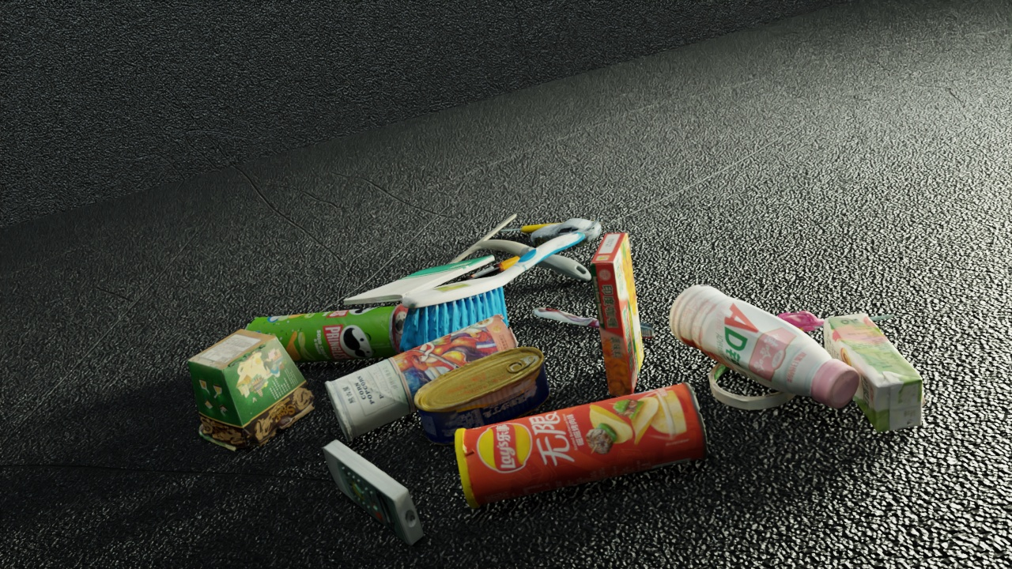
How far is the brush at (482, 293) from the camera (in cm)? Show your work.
Edge pixels: (402, 304), (586, 232)
Physical size across the line of sight ≈ 26.1 cm
Apparent size = √((586 − 402)² + (304 − 232)²) = 198 px
Focal length ≈ 730 px
Distance from the camera = focal length × physical size / apparent size = 730 × 26.1 / 198 = 96.2 cm
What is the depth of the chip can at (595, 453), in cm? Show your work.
Edge pixels: (457, 469), (702, 418)
Physical size across the line of sight ≈ 22.4 cm
Apparent size = √((702 − 457)² + (469 − 418)²) = 250 px
Distance from the camera = focal length × physical size / apparent size = 730 × 22.4 / 250 = 65.4 cm
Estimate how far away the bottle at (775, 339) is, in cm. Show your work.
Edge pixels: (673, 303), (857, 390)
Physical size across the line of sight ≈ 19.8 cm
Apparent size = √((857 − 673)² + (390 − 303)²) = 204 px
Distance from the camera = focal length × physical size / apparent size = 730 × 19.8 / 204 = 70.9 cm
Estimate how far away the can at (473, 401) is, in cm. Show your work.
Edge pixels: (420, 418), (544, 370)
Physical size across the line of sight ≈ 14.4 cm
Apparent size = √((544 − 420)² + (418 − 370)²) = 133 px
Distance from the camera = focal length × physical size / apparent size = 730 × 14.4 / 133 = 79.0 cm
